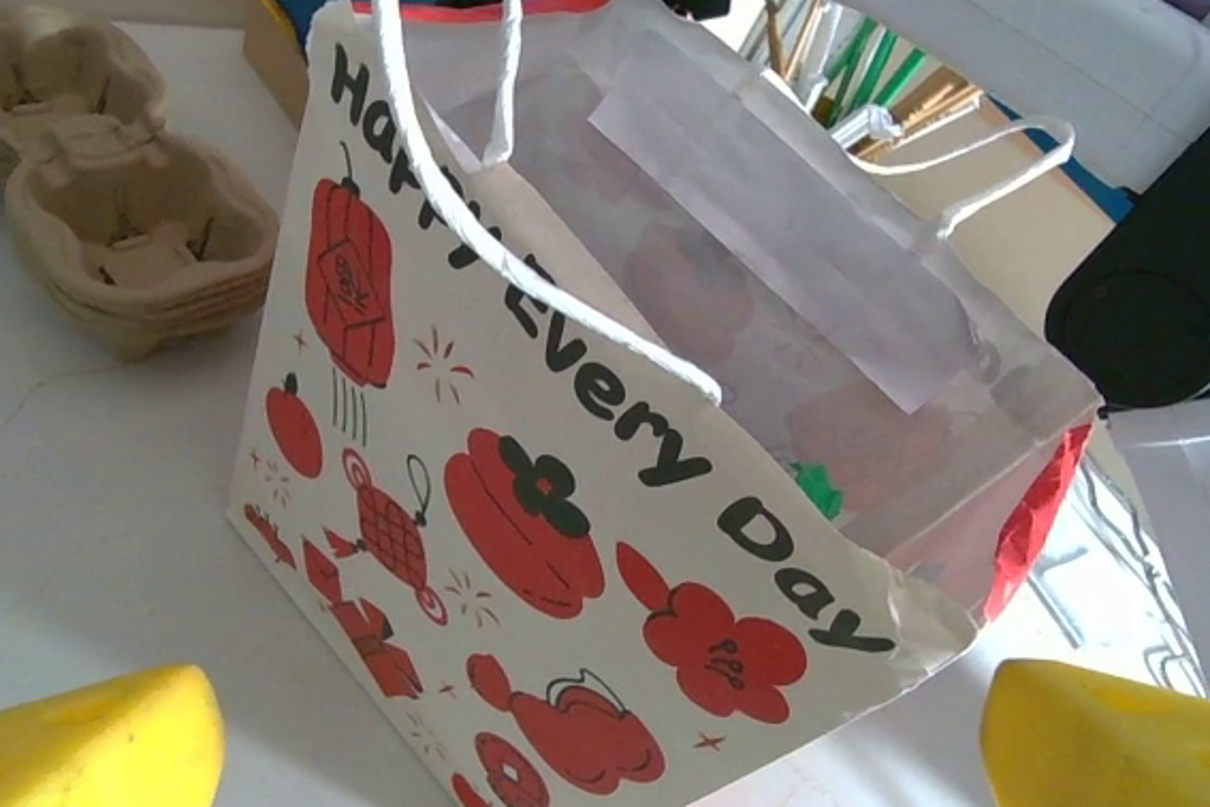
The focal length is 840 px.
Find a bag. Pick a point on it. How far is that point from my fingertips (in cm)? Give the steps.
Where the fingertips would meet: at (599, 706), depth: about 9.4 cm
Bag: at (572, 577), depth: about 21.9 cm
Forward = object depth - fingertip depth = 21.9 - 9.4 = 12.5 cm
Right of the fingertips: about -0.5 cm
Down from the fingertips: about 1.3 cm
Straight-line distance = sqrt(forward^2 + right^2 + down^2) = sqrt(12.5^2 + (-0.5)^2 + 1.3^2) = 12.6 cm
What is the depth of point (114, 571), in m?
0.352
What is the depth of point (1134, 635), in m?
0.579
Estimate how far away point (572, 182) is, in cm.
32.2
